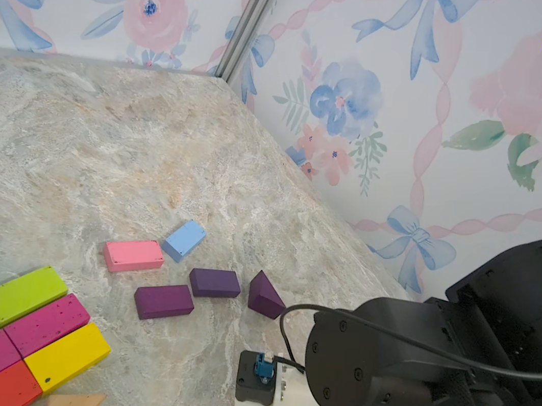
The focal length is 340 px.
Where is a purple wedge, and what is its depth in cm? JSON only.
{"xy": [265, 295], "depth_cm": 42.6}
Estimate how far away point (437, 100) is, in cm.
61.5
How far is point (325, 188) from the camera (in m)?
0.785
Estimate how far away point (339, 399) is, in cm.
19.8
